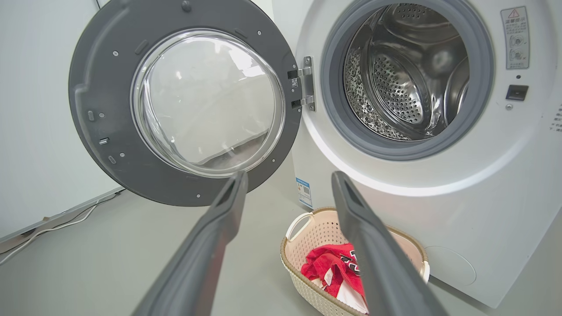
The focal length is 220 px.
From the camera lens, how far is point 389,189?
1.483ft

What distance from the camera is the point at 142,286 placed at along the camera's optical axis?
1.898ft

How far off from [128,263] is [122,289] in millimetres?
102

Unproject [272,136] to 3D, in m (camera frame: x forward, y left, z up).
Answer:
(0.488, 0.013, 0.081)

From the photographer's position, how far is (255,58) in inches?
15.71

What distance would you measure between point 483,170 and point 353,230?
0.372 m

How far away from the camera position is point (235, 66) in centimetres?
39.1

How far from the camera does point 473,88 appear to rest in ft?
0.954

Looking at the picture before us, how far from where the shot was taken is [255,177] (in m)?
0.493

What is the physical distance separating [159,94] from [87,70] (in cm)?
9.5

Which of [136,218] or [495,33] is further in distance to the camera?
[136,218]

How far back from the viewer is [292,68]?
0.465 metres

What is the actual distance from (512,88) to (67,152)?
4.202 feet

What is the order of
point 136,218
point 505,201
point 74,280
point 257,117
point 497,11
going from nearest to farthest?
point 497,11
point 505,201
point 257,117
point 74,280
point 136,218

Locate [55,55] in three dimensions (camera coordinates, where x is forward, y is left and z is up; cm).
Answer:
(72.7, 79.3, 41.7)

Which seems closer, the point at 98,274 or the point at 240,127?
the point at 240,127

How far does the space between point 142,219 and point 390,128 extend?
3.284 ft

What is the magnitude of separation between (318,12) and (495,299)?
25.78 inches

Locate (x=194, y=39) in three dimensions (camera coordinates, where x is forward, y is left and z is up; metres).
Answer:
(0.345, 0.135, 0.215)

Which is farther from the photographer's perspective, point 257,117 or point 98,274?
point 98,274

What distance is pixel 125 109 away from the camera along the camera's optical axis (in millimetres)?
333

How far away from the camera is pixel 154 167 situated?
1.247 ft

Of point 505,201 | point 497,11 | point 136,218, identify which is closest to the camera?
point 497,11
